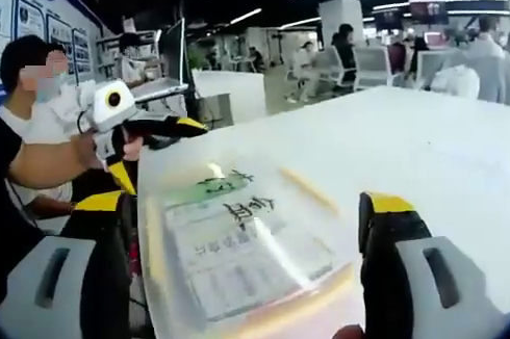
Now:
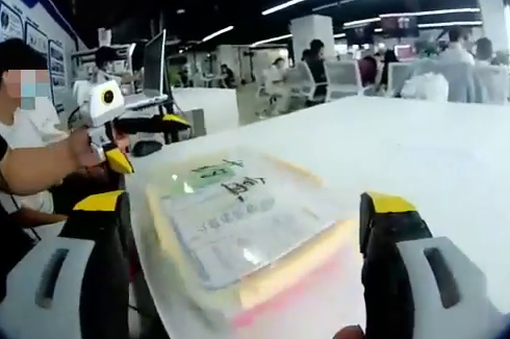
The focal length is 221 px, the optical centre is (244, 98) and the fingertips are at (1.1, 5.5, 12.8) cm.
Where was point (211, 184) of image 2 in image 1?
[217, 200]
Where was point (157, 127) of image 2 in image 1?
[171, 129]
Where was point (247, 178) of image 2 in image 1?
[255, 200]
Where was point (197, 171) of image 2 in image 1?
[203, 183]
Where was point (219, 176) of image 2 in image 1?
[225, 191]
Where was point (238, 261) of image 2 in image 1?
[235, 292]
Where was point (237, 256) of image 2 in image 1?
[234, 286]
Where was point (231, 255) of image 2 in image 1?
[228, 284]
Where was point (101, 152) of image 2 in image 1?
[104, 164]
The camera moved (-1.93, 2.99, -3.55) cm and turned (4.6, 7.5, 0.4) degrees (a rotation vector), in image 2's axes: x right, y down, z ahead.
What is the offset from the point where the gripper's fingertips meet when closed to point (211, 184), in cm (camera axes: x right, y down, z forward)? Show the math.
Same point in image 1: (217, 200)
Lens distortion: too large to triangulate
Estimated depth ≈ 23.2 cm
Right of the camera ≈ -3.6 cm
Down from the camera ≈ 9.7 cm
Offset = (right, down, depth) - fingertips = (-3.6, 9.7, 23.2) - (1.1, 5.5, 12.8) = (-4.7, 4.2, 10.4) cm
Would closing now pinch that exact spot? no
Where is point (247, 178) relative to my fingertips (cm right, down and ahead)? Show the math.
Same point in image 1: (255, 200)
Lens distortion: small
With the camera's turn undone = (255, 200) rotated by (-4.6, -7.5, -0.4) degrees = (227, 223)
Disparity in y = 223 - 178 = 45 px
Pixels from centre = 223 - 98 = 125 px
Depth = (focal length × move down - pixels from centre × move ahead) / disparity = (221 × 2.99 - 125 × (-3.55)) / 45 = (660.79 - (-443.75)) / 45 = 1104.54 / 45 = 24.5 cm
Right of the camera ≈ 0.4 cm
Down from the camera ≈ 9.3 cm
Offset = (right, down, depth) - fingertips = (0.4, 9.3, 24.5) - (1.1, 5.5, 12.8) = (-0.7, 3.8, 11.7) cm
Would closing now pinch that exact spot? no
